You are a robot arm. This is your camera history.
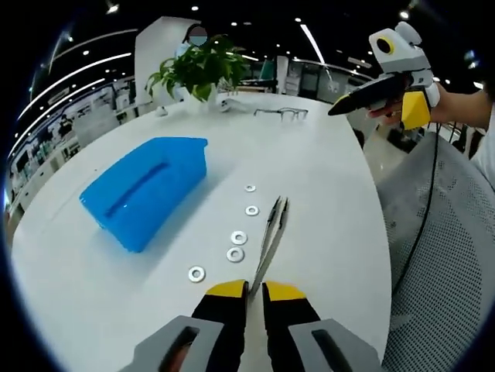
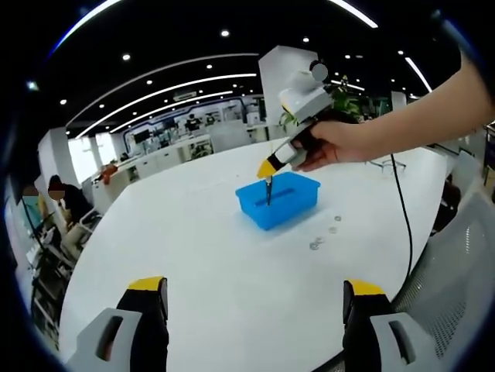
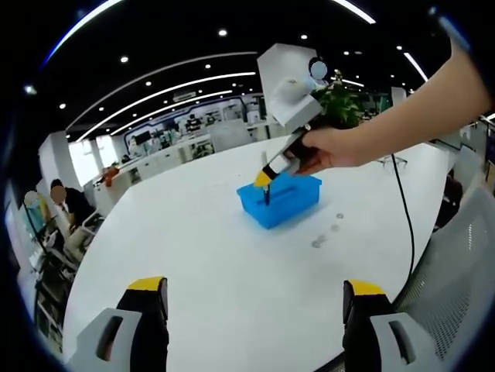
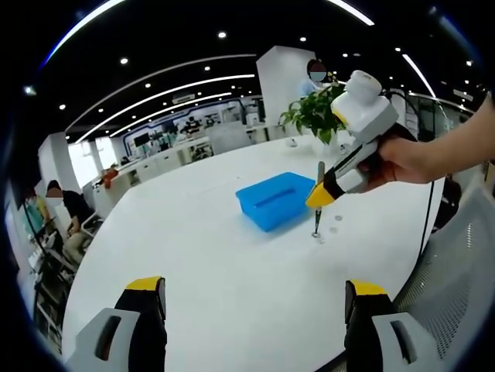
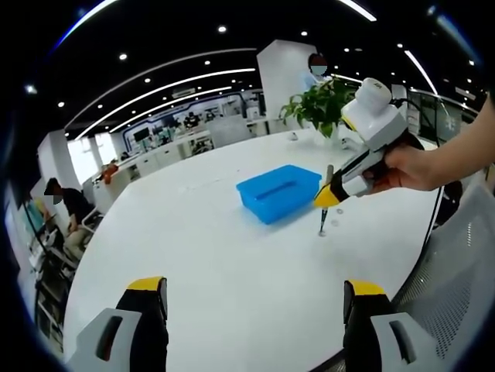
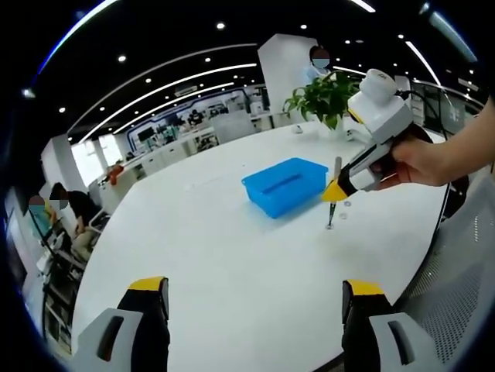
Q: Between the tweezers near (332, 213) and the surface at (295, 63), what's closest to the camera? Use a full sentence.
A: Between the surface at (295, 63) and the tweezers near (332, 213), the nearer to the camera turns out to be the tweezers near (332, 213).
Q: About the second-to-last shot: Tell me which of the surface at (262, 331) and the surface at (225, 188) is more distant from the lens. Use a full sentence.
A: Ranking the surface at (262, 331) and the surface at (225, 188) by depth, the farther comes out as the surface at (225, 188).
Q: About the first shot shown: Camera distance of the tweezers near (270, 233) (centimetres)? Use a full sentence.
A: The scene depth at the tweezers near (270, 233) is 16.4 cm.
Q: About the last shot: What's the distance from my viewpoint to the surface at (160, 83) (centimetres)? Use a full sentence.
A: The depth of the surface at (160, 83) is 300.4 cm.
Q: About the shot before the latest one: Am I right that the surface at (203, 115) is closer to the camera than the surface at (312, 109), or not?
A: No.
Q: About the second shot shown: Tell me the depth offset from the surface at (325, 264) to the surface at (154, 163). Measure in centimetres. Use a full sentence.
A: The depth of the surface at (154, 163) exceeds that of the surface at (325, 264) by 200.3 cm.
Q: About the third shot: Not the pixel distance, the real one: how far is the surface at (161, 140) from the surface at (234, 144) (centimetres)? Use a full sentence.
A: Measured point to point, the surface at (161, 140) and the surface at (234, 144) are 423.6 cm apart.
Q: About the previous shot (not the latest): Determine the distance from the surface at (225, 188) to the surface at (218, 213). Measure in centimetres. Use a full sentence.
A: The distance of the surface at (225, 188) from the surface at (218, 213) is about 12.8 cm.
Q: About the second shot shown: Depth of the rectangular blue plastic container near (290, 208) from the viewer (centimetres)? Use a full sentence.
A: The range from the camera to the rectangular blue plastic container near (290, 208) is 33.2 cm.
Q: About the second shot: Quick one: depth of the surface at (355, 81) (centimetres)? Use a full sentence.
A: Along the camera's viewing axis, the surface at (355, 81) is 353.5 cm out.
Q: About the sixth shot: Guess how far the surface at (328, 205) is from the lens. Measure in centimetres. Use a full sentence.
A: The distance from the camera to the surface at (328, 205) is 31.3 cm.
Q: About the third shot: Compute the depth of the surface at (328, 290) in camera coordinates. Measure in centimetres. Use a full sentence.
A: The estimated depth of the surface at (328, 290) from the camera is 18.7 cm.
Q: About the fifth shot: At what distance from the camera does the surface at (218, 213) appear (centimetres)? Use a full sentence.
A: In camera coordinates, the surface at (218, 213) has a depth of 38.9 cm.
